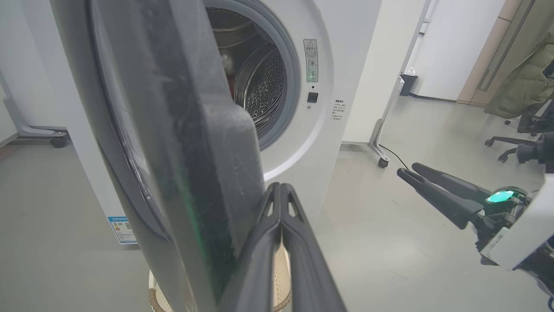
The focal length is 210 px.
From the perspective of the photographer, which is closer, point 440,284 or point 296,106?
point 296,106

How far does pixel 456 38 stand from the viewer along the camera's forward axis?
102.30 inches

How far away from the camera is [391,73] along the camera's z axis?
1.073 metres

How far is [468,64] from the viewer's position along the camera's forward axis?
280.2 centimetres

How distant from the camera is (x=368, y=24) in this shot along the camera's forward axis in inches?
14.94

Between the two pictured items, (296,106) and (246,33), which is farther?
(246,33)

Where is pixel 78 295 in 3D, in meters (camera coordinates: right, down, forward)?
(-0.411, 0.267, 0.404)

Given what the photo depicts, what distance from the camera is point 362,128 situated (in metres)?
1.235

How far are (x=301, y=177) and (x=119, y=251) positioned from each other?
0.482 m

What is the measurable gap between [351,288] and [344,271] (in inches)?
2.15

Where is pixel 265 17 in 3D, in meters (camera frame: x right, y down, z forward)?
(-0.022, -0.257, 0.362)

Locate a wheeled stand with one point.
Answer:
(378, 147)

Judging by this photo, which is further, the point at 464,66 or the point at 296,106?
the point at 464,66

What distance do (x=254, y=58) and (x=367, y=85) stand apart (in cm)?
68.0

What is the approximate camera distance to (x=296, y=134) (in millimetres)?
467

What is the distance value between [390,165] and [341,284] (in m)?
1.013

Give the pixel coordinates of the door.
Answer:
[185, 142]

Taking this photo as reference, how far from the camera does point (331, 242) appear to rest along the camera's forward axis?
0.738 m

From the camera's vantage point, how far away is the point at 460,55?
8.934ft
